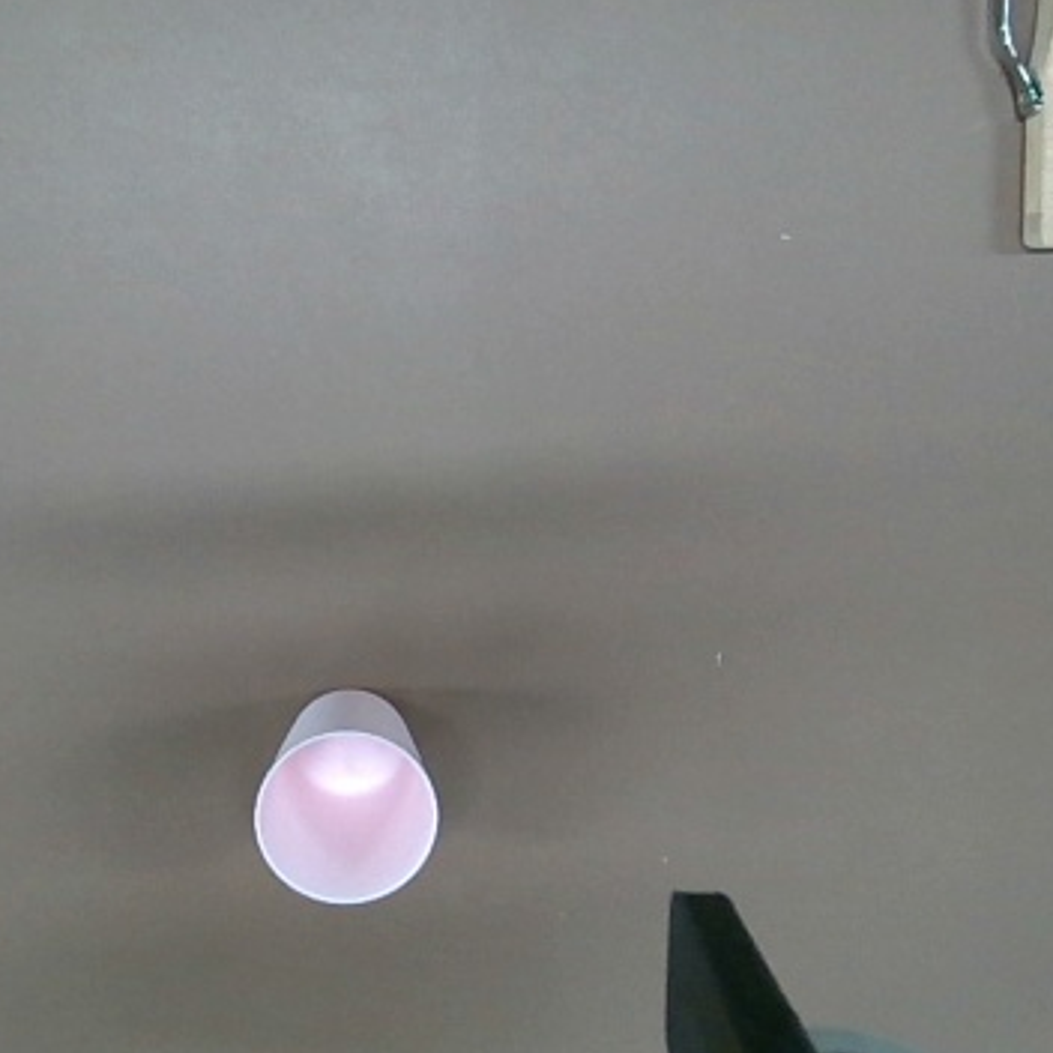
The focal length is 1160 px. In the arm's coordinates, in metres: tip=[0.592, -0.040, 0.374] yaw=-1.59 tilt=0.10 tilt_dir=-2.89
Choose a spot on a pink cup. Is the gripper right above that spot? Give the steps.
Pink cup: at (345, 803)
Where the gripper would land: (358, 455)
Error right in the picture ≈ -0.011 m
Error up in the picture ≈ -0.162 m
Picture right, in the arm's axes = (cos(yaw), sin(yaw)) = (cos(-1.59), sin(-1.59)) = (-0.019, -1.000)
Picture up, in the arm's axes = (-sin(yaw), cos(yaw)) = (1.000, -0.019)
Move = error right × picture right + error up × picture up = -0.011 × (-0.019, -1.000) + (-0.162) × (1.000, -0.019) = (-0.162, 0.014) m
Goal = tip + move = (0.592, -0.040) + (-0.162, 0.014) = (0.430, -0.026) m
Length of the move = √((-0.162)² + 0.014²) = 0.163 m
Lined up (within 0.02 m)? 0.163 ≥ 0.02, so no
